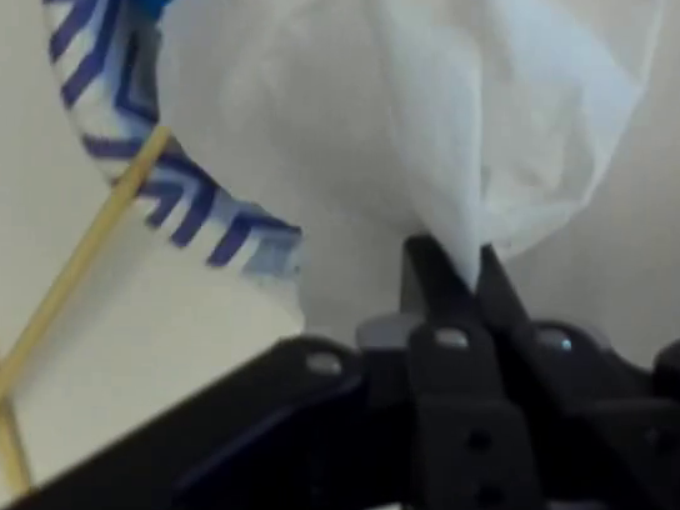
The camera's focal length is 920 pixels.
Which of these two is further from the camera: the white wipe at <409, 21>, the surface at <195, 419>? The farther one is the white wipe at <409, 21>.
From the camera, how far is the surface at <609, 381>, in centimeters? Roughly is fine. Estimated at 12 centimeters.
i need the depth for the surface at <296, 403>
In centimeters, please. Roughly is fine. The depth is 11 centimeters.
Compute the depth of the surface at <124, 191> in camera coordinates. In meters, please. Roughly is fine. Somewhere near 0.22 meters.
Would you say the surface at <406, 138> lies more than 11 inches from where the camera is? no
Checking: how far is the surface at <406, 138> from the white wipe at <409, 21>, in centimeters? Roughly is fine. My estimate is 2 centimeters.
